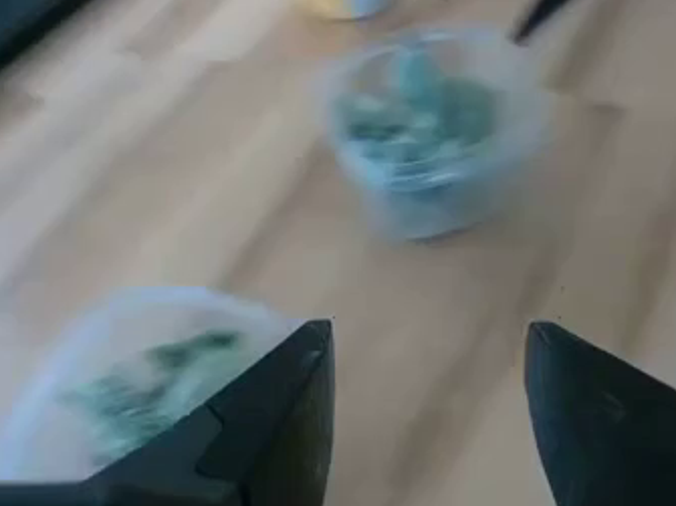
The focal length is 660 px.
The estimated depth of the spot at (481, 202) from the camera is 283 millimetres.
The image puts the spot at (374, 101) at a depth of 277 millimetres.
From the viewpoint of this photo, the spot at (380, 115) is 270 millimetres away.
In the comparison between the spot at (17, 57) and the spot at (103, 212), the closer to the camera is the spot at (103, 212).
